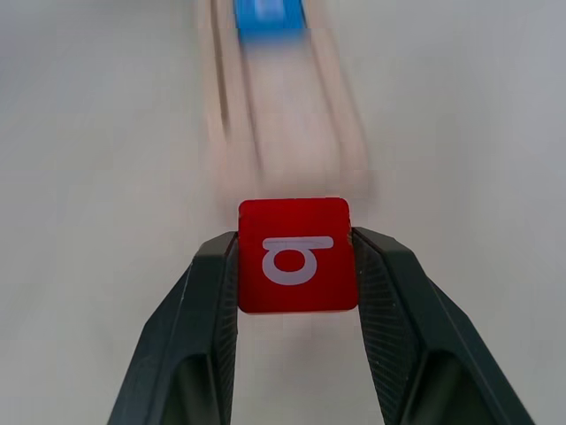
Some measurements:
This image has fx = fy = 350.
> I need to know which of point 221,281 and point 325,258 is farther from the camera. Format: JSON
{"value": "point 325,258"}
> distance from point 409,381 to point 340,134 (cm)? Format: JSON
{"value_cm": 11.1}
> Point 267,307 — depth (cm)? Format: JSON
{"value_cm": 9.2}
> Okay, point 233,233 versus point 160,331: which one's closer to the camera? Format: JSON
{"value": "point 160,331"}
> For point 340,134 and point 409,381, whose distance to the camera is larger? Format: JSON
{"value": "point 340,134"}
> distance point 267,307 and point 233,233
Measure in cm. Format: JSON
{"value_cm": 2.2}
